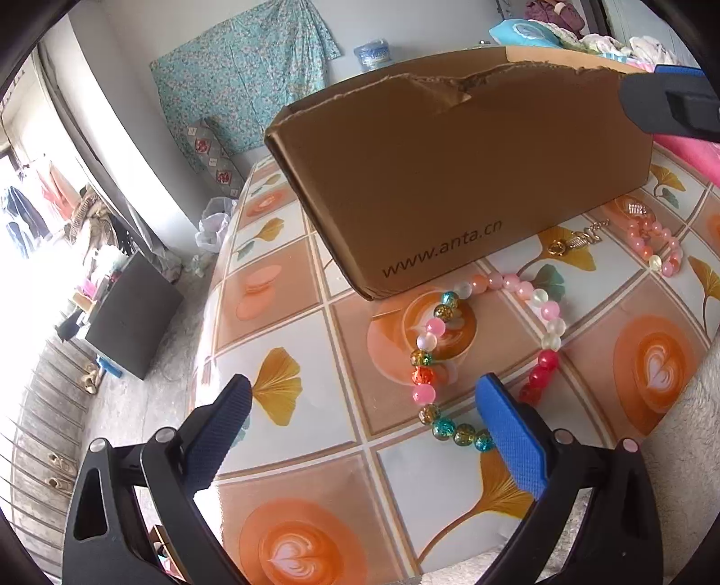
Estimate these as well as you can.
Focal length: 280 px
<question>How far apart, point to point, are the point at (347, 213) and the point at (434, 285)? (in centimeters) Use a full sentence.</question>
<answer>The Euclidean distance from the point at (347, 213) to the point at (434, 285) measures 7.2 centimeters.</answer>
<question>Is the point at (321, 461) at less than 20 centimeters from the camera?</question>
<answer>Yes</answer>
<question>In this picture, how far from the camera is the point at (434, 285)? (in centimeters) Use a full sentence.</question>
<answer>The distance between the lens and the point at (434, 285) is 16.3 centimeters.</answer>
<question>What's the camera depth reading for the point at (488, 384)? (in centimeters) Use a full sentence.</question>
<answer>From the lens, the point at (488, 384) is about 9.7 centimeters away.</answer>
